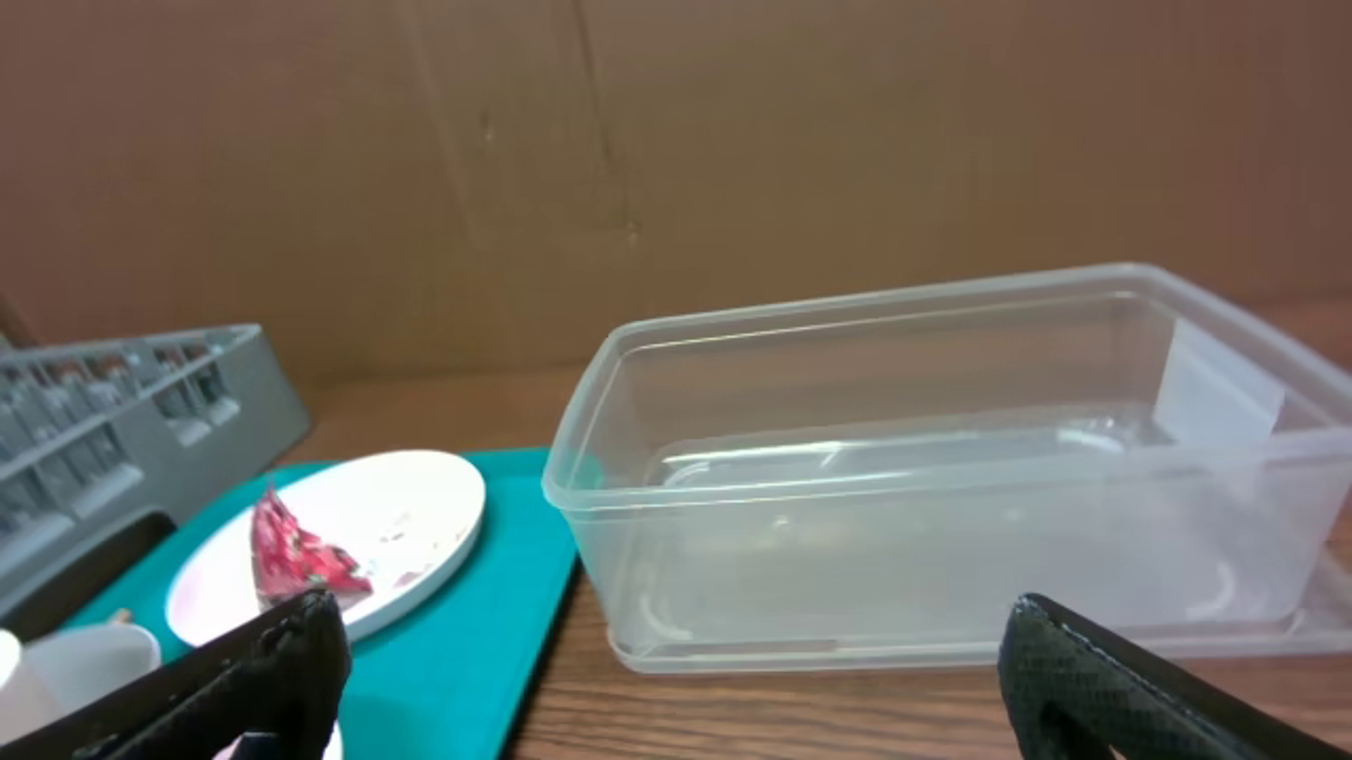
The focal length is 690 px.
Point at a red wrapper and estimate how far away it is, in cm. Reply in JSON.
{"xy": [303, 562], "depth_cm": 40.0}
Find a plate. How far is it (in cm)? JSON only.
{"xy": [391, 505], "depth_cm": 47.2}
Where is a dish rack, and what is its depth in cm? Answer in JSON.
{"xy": [153, 419], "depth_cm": 49.0}
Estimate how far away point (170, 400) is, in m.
0.508
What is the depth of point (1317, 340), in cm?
48.1
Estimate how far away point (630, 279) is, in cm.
62.3
